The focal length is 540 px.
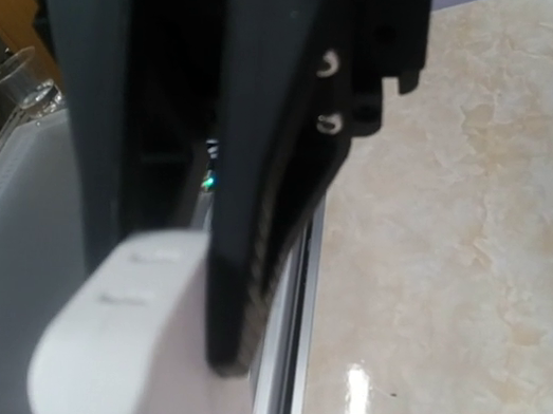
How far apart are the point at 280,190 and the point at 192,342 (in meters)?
0.052

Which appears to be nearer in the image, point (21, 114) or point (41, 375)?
point (41, 375)

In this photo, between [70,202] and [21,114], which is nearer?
[70,202]

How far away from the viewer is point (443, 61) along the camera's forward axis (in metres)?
0.497

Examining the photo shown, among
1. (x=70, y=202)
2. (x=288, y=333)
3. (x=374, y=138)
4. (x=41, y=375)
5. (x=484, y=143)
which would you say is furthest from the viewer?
(x=70, y=202)

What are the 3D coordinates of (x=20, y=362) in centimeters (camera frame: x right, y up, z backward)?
(-24.3, -14.9, -47.6)

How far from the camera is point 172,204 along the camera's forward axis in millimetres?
116

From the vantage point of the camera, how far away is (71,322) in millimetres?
69

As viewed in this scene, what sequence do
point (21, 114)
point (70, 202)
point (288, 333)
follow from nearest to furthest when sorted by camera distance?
point (288, 333)
point (70, 202)
point (21, 114)

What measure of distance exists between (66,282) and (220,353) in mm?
481

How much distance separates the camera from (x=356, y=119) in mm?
143

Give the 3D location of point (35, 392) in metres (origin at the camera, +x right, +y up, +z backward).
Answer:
(-0.030, -0.023, -0.062)

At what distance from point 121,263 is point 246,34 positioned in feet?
0.149

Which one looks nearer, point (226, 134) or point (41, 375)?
point (41, 375)

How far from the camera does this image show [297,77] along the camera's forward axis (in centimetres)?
9.2

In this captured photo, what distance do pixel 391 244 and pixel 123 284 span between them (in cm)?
32.9

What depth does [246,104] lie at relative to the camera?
91 mm

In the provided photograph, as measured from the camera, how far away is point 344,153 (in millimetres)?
137

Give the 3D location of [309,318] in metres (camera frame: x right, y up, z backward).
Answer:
(0.023, -0.079, -0.378)

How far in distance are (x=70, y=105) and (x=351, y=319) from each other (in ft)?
0.973

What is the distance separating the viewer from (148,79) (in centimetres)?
10.4

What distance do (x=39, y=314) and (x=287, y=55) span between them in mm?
498

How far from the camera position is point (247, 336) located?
9.1 centimetres
